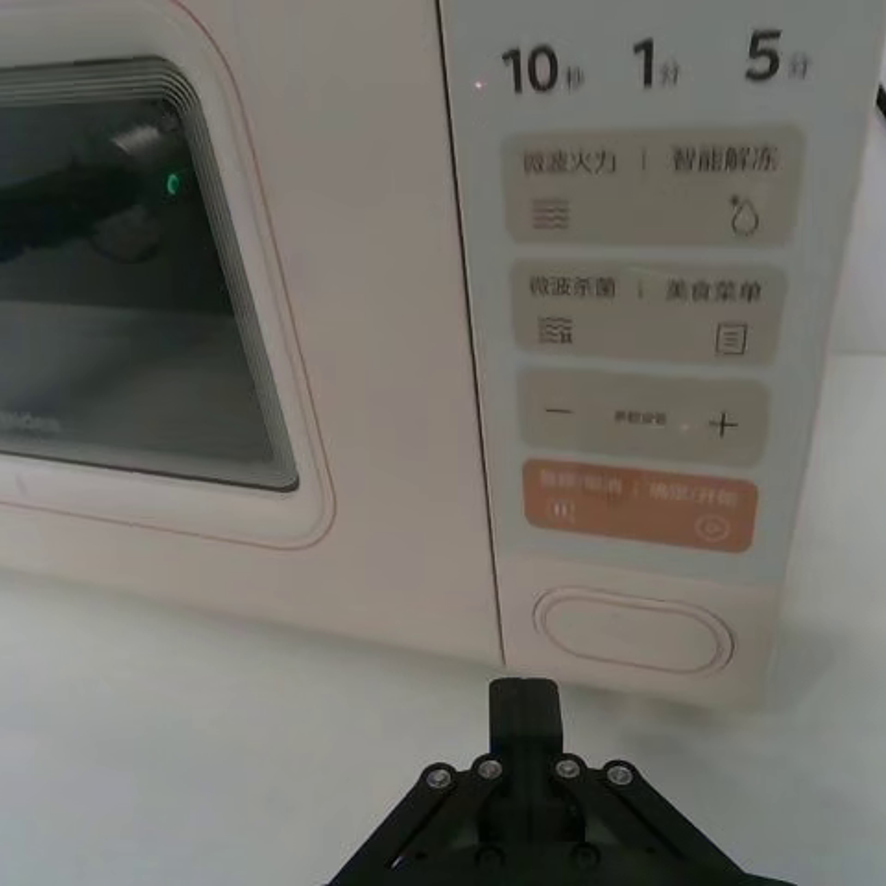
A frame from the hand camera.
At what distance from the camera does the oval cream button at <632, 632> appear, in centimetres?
21.2 cm.
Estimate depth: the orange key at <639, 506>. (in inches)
Roughly 7.4 in.
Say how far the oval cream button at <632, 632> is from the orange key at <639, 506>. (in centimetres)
That's roughly 4.5 cm.
